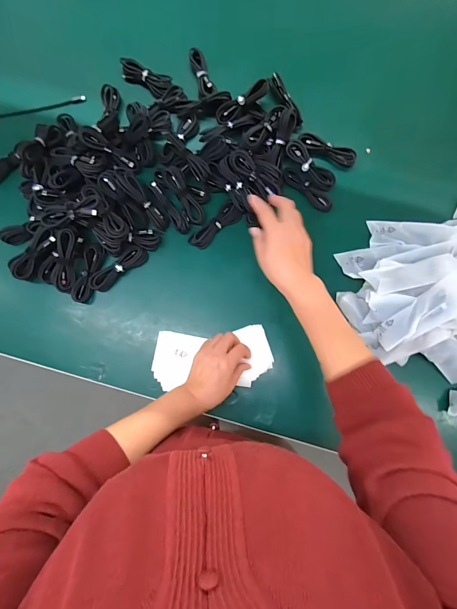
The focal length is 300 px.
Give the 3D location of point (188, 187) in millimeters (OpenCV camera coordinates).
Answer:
(-74, -219, 563)

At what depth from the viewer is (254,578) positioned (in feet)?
0.577

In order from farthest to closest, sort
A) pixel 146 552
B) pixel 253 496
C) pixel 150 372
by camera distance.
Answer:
1. pixel 150 372
2. pixel 253 496
3. pixel 146 552

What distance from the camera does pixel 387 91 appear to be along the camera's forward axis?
75.9 cm

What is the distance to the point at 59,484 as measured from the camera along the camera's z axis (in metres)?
0.294

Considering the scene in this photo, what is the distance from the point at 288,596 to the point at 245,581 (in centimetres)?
2.5

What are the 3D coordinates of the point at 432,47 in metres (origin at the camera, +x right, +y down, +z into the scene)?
(0.454, -0.573, 0.673)

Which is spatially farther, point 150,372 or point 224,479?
point 150,372

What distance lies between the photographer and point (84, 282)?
54.7cm

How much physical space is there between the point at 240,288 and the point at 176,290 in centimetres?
12.0

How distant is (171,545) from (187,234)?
479 millimetres

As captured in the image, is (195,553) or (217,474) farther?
(217,474)

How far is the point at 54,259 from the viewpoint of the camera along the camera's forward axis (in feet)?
1.782

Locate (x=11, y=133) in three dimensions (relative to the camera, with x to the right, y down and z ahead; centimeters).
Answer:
(-43.2, -33.9, 60.0)

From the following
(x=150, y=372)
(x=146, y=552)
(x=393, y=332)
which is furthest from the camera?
(x=150, y=372)

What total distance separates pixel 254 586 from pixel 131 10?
106.4 centimetres

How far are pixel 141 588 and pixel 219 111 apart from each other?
673mm

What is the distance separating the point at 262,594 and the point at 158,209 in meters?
0.543

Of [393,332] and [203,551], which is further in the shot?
[393,332]

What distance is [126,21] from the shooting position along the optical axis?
0.725 metres

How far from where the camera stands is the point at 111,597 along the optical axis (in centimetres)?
16.0

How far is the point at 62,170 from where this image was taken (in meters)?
0.560

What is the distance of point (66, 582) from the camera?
0.171m
